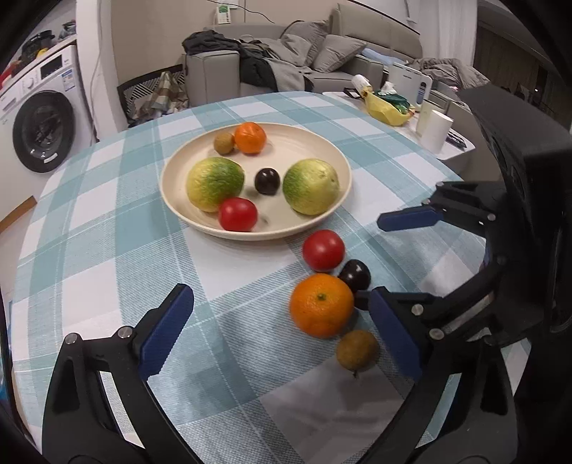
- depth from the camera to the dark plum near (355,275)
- 14.0 centimeters.
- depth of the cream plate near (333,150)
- 24.3 centimeters.
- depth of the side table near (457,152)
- 58.2 centimeters.
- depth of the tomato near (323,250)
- 14.9 centimeters.
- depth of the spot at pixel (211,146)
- 26.5 centimeters.
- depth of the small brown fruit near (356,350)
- 10.7 centimeters.
